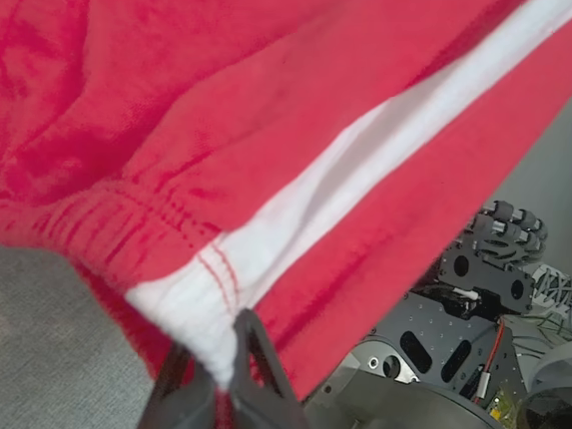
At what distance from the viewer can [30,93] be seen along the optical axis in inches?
5.91

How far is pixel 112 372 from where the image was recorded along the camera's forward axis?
19.1 centimetres

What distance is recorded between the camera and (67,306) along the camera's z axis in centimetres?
18.1

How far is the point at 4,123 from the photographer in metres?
0.146

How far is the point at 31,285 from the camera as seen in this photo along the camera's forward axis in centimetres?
17.3

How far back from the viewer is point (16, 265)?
170 mm

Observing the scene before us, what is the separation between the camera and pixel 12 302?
0.168 m

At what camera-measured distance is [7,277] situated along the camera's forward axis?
0.168 metres
